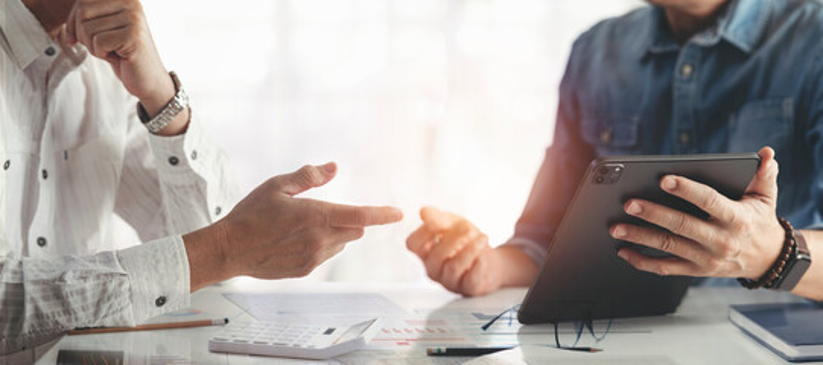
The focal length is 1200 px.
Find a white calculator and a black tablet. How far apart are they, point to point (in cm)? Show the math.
White calculator: pixel (292, 339), depth ≈ 108.4 cm
Black tablet: pixel (594, 251), depth ≈ 114.1 cm
Difference across the image ≈ 29.0 cm
Depth difference = 114.1 - 108.4 = 5.7 cm
Distance = √(difference across the image² + depth difference²) = √(29.0² + 5.7²) = 29.6 cm
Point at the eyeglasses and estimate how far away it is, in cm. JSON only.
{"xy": [562, 329], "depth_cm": 116.9}
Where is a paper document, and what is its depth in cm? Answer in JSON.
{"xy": [315, 304], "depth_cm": 125.8}
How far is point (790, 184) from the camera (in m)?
1.428
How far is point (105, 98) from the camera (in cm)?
136.7
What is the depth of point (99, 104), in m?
1.351
